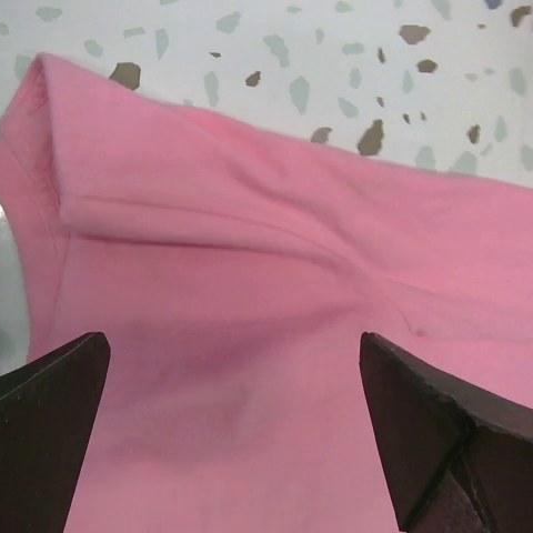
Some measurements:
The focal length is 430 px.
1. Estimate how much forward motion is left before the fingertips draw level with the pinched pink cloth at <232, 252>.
3.2 inches
